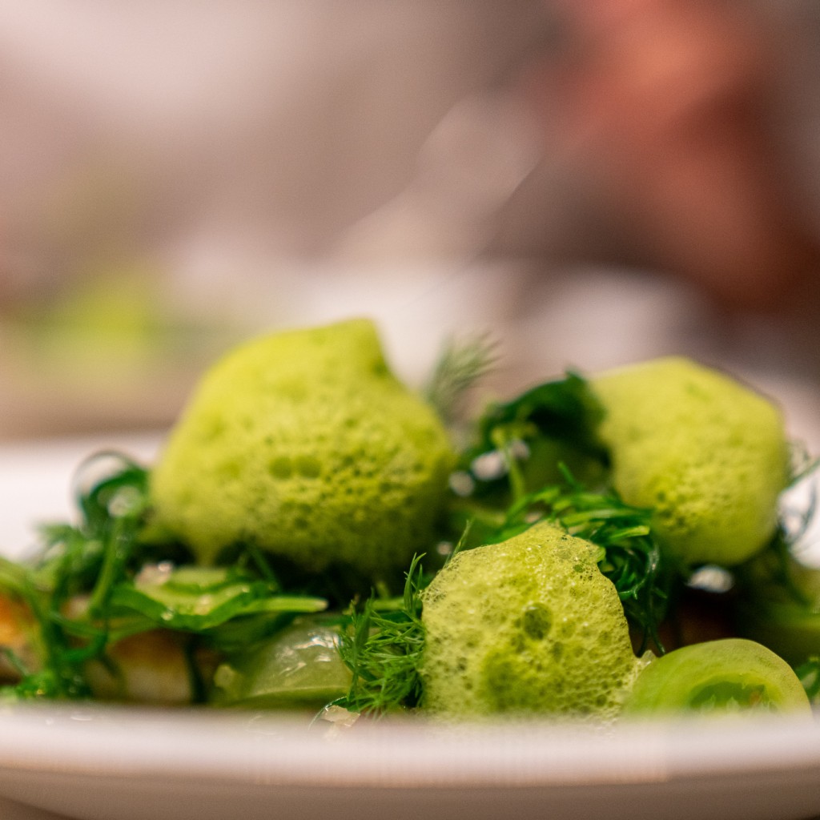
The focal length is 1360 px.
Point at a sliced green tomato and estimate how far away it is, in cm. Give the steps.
Pixel: (717, 681)
Opposite edges: (634, 685), (797, 679)
Span in the image = √((797 − 634)² + (685 − 679)²) = 163 px
Real span ≈ 1.9 cm
Distance from the camera = focal length × real span ÷ span in the image = 1360 × 1.9 ÷ 163 = 15.9 cm
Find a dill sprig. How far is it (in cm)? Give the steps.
Pixel: (386, 649)
Opposite edges: (370, 713), (416, 556)
Span in the image = √((416 − 370)² + (713 − 556)²) = 164 px
Real span ≈ 2.1 cm
Distance from the camera = focal length × real span ÷ span in the image = 1360 × 2.1 ÷ 164 = 17.4 cm
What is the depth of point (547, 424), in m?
0.216
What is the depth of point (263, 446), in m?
0.197
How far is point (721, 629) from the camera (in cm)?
19.9
